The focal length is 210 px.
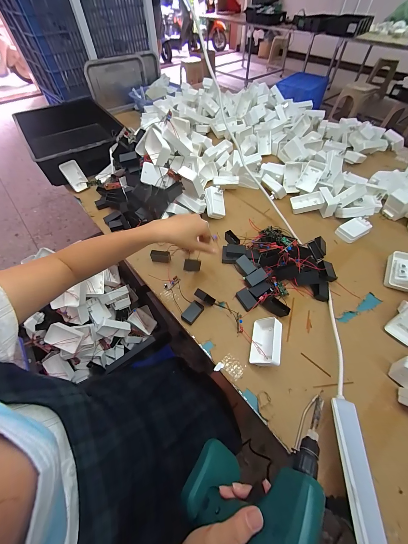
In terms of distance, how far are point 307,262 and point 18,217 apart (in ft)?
7.35

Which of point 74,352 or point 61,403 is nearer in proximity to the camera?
point 61,403

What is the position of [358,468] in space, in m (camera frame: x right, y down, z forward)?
(0.213, 0.270, 0.289)

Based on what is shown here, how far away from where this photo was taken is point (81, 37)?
3.348ft

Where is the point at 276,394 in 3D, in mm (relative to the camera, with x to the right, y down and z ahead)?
(134, 227, 390)

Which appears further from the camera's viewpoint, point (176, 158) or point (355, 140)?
point (355, 140)

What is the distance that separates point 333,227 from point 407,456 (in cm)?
52.5

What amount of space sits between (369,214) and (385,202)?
106mm

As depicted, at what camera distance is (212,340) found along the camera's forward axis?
446mm

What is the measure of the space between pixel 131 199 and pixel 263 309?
0.46 metres

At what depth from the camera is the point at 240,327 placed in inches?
17.75

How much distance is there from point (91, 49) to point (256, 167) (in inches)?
45.16

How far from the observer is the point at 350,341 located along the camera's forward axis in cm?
44.5

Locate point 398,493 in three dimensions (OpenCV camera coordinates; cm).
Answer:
(29.2, 33.2, 31.5)

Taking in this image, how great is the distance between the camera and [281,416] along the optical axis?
0.37 metres

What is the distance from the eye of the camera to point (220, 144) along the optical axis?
2.826 ft

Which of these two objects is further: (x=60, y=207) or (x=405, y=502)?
(x=60, y=207)

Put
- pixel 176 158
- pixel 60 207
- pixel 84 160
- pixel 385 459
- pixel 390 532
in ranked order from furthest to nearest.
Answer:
pixel 60 207
pixel 84 160
pixel 176 158
pixel 385 459
pixel 390 532

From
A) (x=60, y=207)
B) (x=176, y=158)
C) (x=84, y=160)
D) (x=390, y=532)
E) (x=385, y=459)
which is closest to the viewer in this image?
(x=390, y=532)

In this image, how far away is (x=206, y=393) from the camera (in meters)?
0.51

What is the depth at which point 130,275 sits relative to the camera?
88.6 cm

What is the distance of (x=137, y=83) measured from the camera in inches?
44.57

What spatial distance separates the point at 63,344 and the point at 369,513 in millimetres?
688
